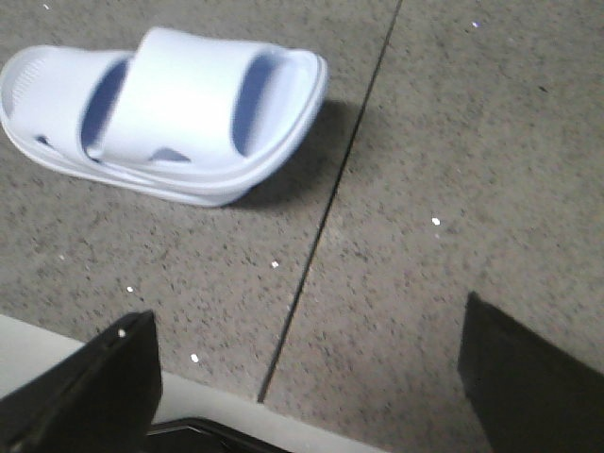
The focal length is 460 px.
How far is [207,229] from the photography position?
0.34 m

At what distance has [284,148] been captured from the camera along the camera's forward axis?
27.0 centimetres

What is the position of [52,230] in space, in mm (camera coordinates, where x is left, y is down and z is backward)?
(188, 12, -356)

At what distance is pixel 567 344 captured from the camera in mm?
275

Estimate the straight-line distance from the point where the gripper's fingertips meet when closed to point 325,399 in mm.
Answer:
183

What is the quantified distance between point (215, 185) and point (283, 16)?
0.672 feet

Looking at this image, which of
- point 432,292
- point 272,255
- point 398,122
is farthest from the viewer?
point 398,122

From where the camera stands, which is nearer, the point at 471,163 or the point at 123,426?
the point at 123,426

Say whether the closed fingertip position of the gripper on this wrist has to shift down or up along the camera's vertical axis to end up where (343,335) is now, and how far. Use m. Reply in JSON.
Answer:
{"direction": "down", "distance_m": 0.044}

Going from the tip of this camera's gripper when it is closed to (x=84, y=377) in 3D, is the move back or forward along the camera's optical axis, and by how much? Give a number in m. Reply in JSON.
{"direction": "back", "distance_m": 0.033}

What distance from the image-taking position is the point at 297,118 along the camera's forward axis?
266mm

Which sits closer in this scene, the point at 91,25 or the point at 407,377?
the point at 407,377

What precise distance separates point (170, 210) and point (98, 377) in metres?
0.27

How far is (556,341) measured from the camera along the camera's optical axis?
0.906 ft

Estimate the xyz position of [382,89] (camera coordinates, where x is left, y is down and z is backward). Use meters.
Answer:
(-0.066, -0.100, -0.367)

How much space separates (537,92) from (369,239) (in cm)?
17.0

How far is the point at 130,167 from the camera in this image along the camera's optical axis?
31.7 cm

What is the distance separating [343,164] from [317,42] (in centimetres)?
12.1

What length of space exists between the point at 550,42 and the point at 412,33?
10.5 centimetres

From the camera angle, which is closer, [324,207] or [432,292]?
[432,292]

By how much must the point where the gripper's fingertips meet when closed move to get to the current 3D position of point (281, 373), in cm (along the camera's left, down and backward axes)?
(1.4, 6.6, -17.4)

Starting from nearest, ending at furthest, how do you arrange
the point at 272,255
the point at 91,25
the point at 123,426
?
the point at 123,426, the point at 272,255, the point at 91,25

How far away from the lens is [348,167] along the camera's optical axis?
0.34 meters

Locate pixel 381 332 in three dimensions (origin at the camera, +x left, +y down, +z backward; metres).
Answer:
(-0.052, 0.073, -0.292)

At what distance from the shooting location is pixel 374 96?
36.5 centimetres

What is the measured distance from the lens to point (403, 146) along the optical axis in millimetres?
344

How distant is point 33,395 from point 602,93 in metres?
0.39
